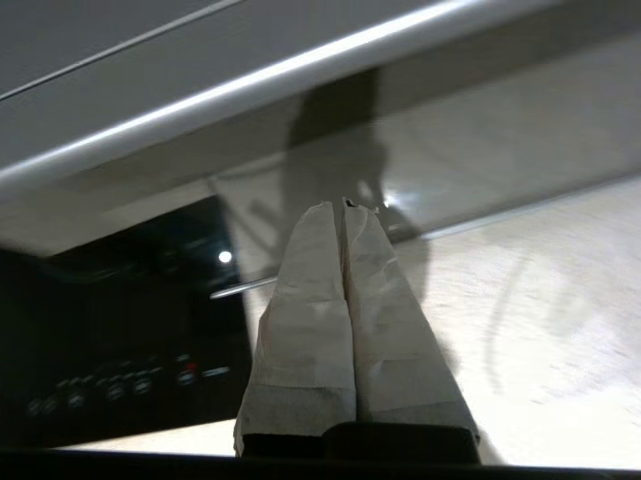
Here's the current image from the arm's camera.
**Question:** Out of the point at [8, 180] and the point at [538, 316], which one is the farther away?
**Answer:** the point at [538, 316]

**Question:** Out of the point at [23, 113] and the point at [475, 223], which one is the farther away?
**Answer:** the point at [475, 223]

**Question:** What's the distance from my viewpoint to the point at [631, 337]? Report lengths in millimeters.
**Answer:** 317 mm

